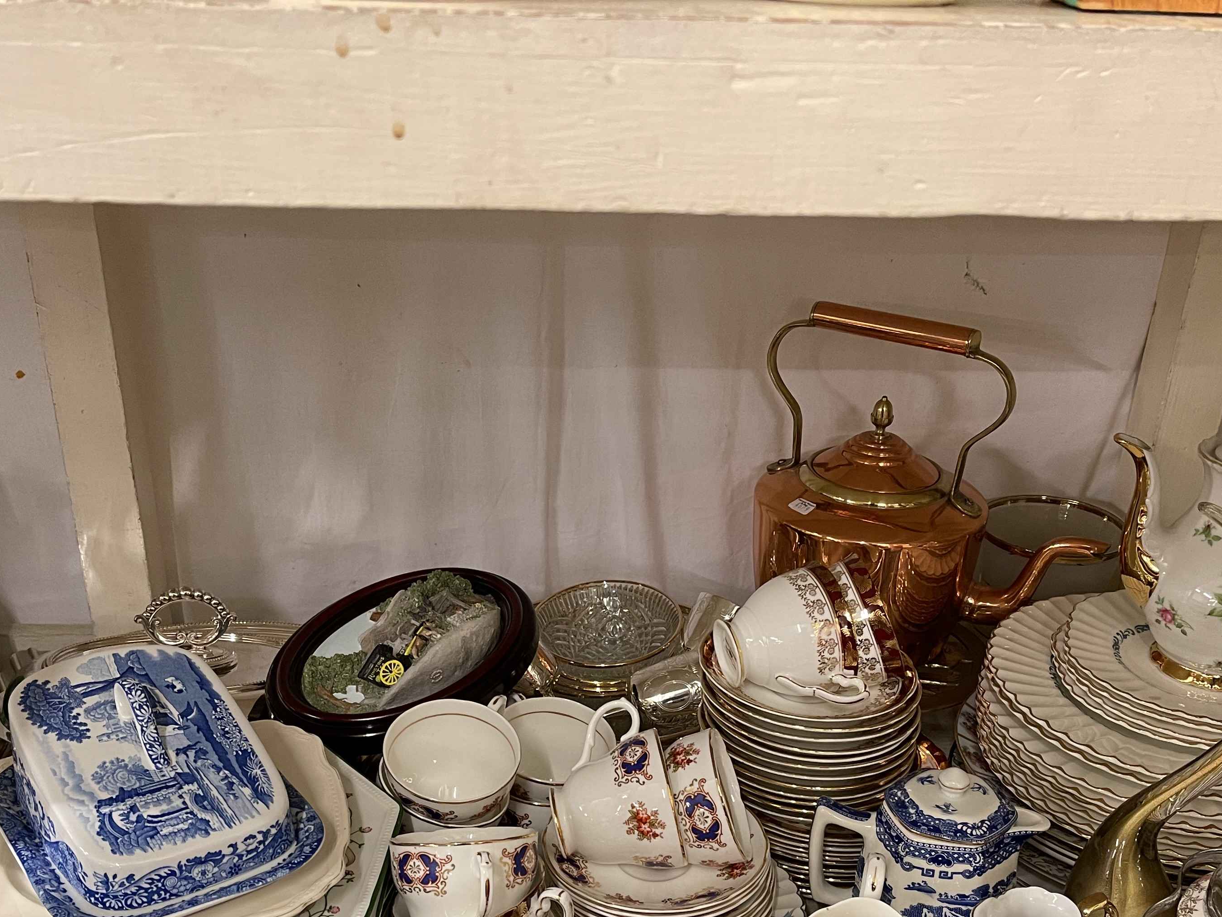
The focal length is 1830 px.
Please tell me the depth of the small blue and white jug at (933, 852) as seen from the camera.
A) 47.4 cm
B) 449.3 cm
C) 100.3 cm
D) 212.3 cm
C
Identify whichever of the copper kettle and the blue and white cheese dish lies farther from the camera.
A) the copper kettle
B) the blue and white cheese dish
A
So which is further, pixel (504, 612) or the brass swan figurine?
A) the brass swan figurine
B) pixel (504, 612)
B
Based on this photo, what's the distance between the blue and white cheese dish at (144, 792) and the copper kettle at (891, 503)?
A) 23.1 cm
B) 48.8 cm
B
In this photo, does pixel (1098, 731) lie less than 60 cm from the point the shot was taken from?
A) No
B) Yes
A
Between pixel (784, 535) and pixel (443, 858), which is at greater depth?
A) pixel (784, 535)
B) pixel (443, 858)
A
